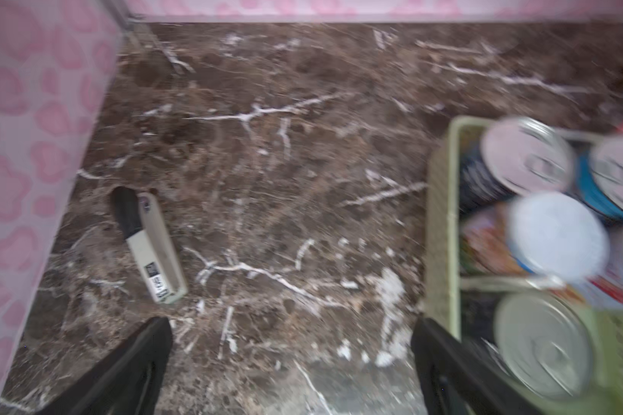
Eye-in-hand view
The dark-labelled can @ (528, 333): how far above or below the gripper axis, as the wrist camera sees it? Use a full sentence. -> The up/down move of the end effector in its own frame that lines it up with the dark-labelled can @ (528, 333) is 4.2 inches down.
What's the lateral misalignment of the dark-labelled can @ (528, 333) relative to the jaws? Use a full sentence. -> The arm's lateral step to align the jaws with the dark-labelled can @ (528, 333) is 7.7 inches right.
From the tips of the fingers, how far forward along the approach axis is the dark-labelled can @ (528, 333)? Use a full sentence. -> The forward offset of the dark-labelled can @ (528, 333) from the gripper's fingertips along the tool axis is 2.9 inches.
